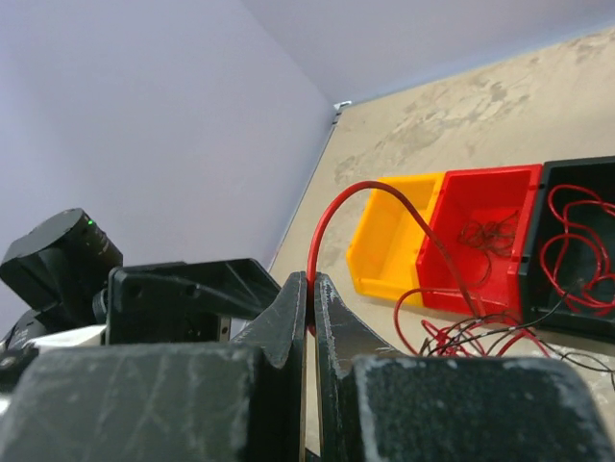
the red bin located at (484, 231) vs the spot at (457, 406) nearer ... spot at (457, 406)
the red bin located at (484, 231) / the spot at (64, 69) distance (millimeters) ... 701
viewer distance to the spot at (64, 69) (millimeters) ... 611
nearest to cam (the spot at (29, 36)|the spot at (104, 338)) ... spot at (104, 338)
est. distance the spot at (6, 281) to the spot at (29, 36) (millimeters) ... 519
